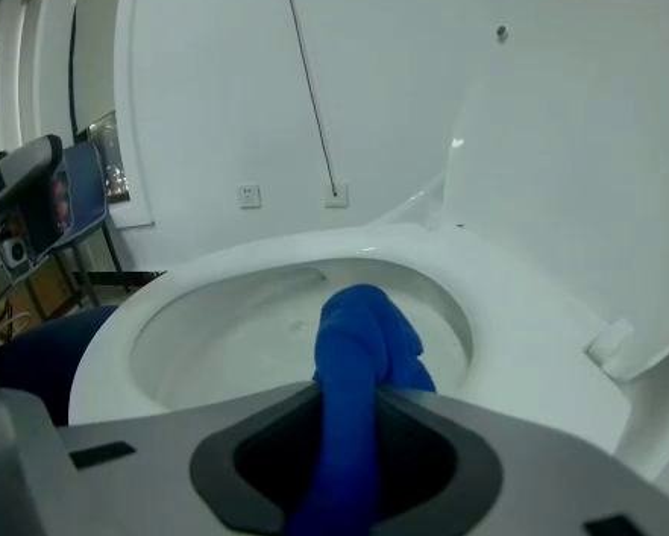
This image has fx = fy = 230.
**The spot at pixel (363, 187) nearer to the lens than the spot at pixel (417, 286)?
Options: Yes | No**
No

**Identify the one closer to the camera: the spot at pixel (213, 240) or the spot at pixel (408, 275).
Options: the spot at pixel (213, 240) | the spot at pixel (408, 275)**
the spot at pixel (408, 275)

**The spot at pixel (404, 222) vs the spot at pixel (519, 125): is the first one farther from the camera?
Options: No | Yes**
Yes

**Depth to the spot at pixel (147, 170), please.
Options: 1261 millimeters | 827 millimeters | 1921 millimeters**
827 millimeters

